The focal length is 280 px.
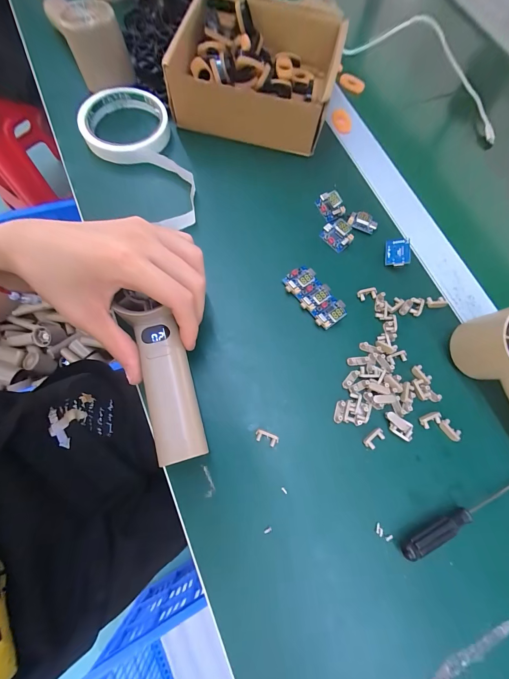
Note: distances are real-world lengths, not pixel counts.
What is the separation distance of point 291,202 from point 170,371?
0.22 m

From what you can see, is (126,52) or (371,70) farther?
(371,70)

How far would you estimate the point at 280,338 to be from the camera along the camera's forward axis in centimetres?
26.2

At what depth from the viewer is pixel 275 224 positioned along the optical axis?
11.75 inches

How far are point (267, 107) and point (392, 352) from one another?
0.897ft

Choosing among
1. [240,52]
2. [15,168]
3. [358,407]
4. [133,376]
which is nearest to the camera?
[133,376]

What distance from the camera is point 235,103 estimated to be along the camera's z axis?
29.2 cm

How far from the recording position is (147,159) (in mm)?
314

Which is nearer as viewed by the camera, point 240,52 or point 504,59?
point 240,52

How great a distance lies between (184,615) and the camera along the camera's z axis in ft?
1.61

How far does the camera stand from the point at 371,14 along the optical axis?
1028 millimetres

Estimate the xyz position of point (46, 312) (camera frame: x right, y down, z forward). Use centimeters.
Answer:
(-61.0, -7.2, 84.9)

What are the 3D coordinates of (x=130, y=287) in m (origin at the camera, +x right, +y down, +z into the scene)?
(-0.080, -0.033, 0.188)

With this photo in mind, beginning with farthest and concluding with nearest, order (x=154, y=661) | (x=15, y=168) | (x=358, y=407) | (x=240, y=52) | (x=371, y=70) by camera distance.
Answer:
(x=15, y=168)
(x=154, y=661)
(x=371, y=70)
(x=240, y=52)
(x=358, y=407)

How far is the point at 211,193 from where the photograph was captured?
31.3 centimetres

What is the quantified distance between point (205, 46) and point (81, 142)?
0.17m

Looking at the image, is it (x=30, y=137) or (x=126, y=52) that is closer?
(x=126, y=52)

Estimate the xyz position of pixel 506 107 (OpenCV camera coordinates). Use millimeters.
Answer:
(865, -784, 988)

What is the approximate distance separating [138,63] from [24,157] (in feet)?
2.30

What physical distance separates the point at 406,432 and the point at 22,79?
95.3 centimetres

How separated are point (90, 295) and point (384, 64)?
0.55 metres

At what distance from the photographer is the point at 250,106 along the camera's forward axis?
29.6cm

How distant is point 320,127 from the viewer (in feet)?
1.03
